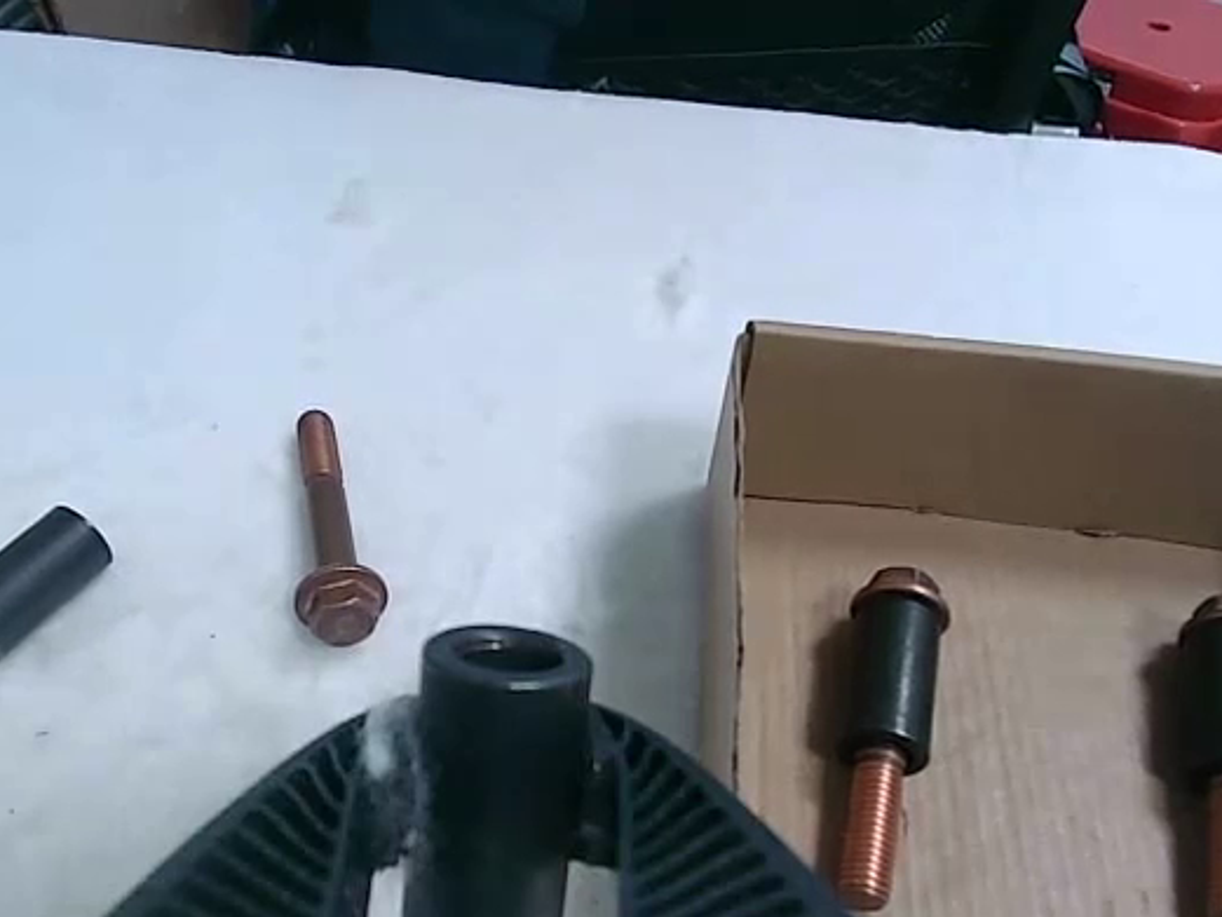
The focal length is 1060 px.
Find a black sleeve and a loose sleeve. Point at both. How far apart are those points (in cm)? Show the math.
Black sleeve: pixel (489, 810), depth ≈ 11.9 cm
Loose sleeve: pixel (24, 582), depth ≈ 23.5 cm
Gap in the image plane ≈ 11.1 cm
Depth gap = 23.5 - 11.9 = 11.6 cm
Total distance = sqrt(gap in the image plane^2 + depth gap^2) = sqrt(11.1^2 + 11.6^2) = 16.1 cm
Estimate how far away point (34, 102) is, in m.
0.42
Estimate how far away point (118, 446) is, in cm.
28.9
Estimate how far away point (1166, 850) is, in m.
0.21
